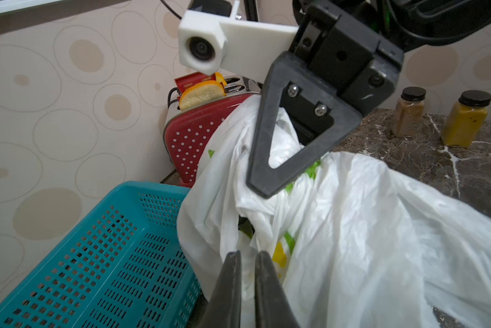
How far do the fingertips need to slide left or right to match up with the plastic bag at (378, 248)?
Right 5.5 centimetres.
